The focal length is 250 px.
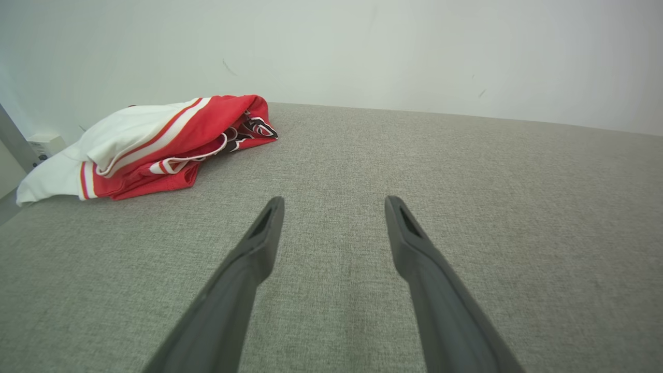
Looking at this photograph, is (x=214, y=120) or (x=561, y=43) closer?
(x=214, y=120)

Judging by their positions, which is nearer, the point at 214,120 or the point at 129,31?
the point at 214,120

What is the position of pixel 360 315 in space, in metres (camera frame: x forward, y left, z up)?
(0.148, -0.017, -0.070)

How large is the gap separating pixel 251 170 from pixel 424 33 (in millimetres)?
466

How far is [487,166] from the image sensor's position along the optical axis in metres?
0.26

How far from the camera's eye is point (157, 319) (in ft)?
0.47

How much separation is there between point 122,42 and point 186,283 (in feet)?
2.15

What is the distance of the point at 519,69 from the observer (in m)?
0.51

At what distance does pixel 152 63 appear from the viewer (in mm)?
550

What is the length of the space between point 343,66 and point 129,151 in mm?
460

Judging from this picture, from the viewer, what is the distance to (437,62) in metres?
0.52

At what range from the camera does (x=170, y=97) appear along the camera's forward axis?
0.59m

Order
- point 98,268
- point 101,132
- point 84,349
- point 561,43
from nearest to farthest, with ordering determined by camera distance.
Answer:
point 84,349 < point 98,268 < point 101,132 < point 561,43

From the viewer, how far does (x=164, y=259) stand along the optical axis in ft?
0.56

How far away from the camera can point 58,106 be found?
0.62m

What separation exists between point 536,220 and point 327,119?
10.22 inches

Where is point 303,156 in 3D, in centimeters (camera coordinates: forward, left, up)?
(26.3, 2.9, 4.2)

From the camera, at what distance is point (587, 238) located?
0.19 metres

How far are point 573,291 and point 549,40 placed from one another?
567 millimetres

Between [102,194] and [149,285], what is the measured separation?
0.11 metres

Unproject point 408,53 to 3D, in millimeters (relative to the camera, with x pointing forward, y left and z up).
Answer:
(510, -160, 296)

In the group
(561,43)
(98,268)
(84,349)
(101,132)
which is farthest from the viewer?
(561,43)
